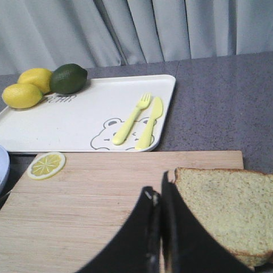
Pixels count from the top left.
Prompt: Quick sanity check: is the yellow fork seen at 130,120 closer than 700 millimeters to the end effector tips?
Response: Yes.

